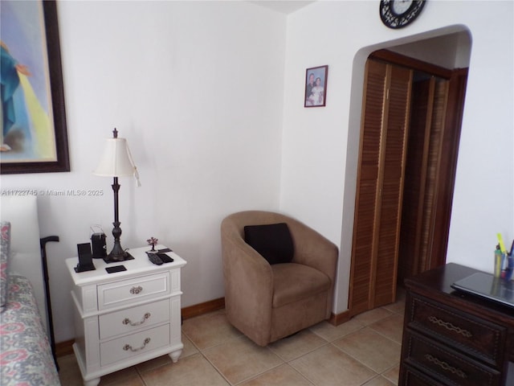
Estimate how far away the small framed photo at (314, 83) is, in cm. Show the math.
Edges: (317, 66), (314, 107)
Physical size ≈ 30.1 cm
Size in pixels = sqrt((317 - 314)^2 + (107 - 66)^2) = 41 px
Focal length ≈ 350 px
Depth = focal length * physical size / size in pixels = 350 * 30.1 / 41 = 257.0 cm
